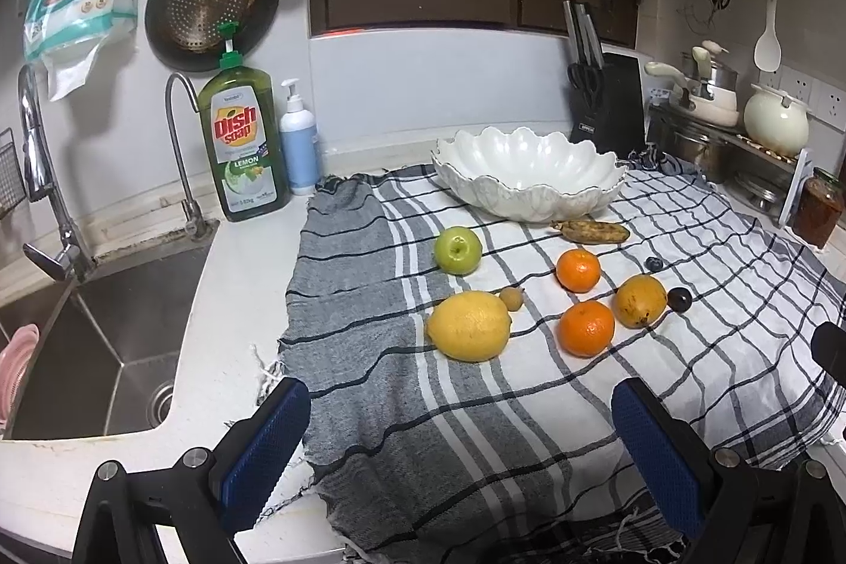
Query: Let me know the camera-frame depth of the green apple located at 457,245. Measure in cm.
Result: roughly 35.9 centimetres
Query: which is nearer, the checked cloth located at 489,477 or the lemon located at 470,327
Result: the checked cloth
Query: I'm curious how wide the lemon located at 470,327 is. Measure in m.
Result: roughly 0.062 metres
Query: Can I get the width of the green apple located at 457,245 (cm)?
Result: roughly 4.7 centimetres
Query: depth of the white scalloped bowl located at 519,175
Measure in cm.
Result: roughly 59.1 centimetres
